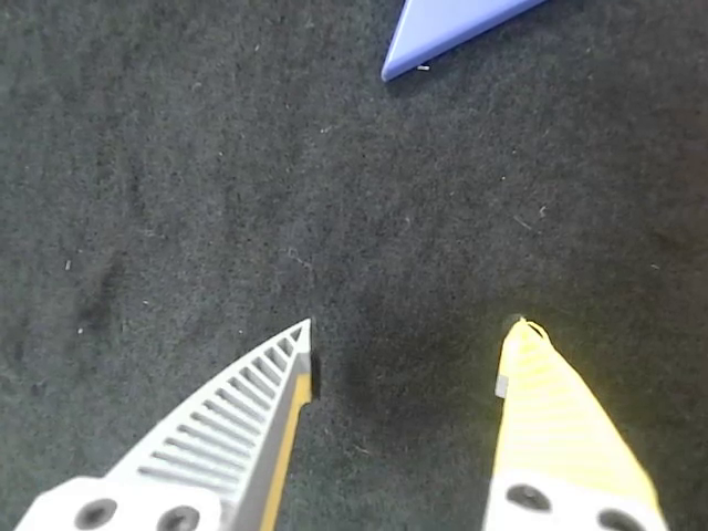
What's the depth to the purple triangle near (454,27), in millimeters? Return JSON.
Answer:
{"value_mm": 134}
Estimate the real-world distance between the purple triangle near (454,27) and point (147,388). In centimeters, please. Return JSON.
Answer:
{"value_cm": 13.3}
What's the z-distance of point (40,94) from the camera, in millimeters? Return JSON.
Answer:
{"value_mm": 152}
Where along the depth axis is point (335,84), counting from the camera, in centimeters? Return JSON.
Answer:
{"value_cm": 14.3}
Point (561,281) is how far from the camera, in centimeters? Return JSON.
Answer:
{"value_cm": 13.6}
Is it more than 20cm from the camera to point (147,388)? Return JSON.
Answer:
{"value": false}
